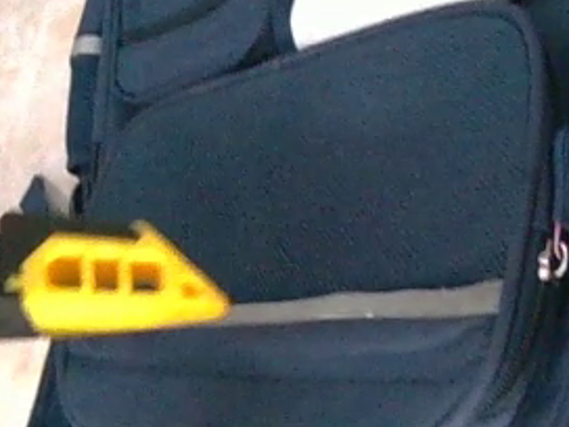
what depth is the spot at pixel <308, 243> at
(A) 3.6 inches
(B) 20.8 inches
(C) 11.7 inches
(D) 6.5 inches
C

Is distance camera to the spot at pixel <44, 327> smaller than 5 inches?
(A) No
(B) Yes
A

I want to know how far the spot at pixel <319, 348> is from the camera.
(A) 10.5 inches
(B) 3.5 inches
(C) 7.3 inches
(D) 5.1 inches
A

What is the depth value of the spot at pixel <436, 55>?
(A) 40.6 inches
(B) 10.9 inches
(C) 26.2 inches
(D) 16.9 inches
B

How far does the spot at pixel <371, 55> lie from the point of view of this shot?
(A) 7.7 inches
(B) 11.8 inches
B

